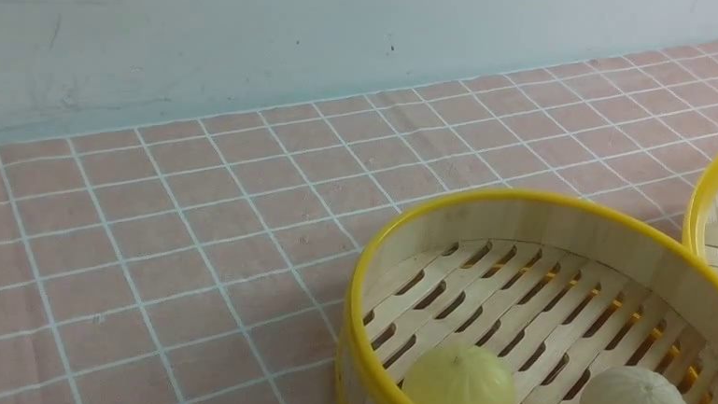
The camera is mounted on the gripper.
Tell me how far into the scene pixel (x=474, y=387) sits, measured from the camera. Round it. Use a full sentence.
The estimated depth of pixel (x=474, y=387) from the camera is 0.38 m.
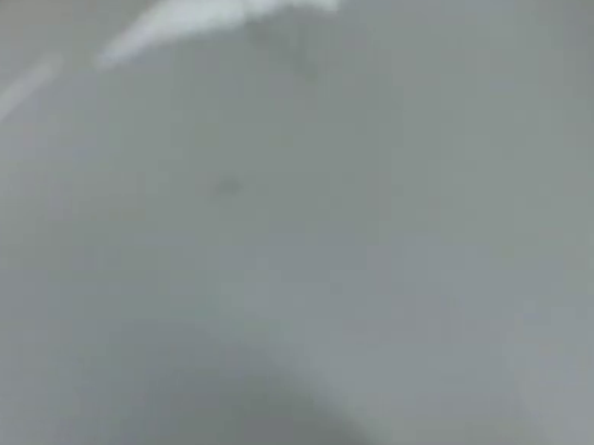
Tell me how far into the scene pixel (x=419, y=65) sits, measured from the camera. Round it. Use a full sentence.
The estimated depth of pixel (x=419, y=65) from the camera is 0.21 m.
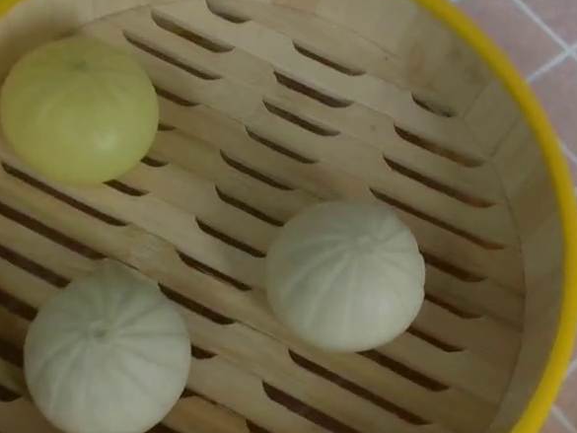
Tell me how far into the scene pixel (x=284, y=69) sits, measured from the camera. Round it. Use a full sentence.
The estimated depth of pixel (x=284, y=69) from the camera is 0.36 m.
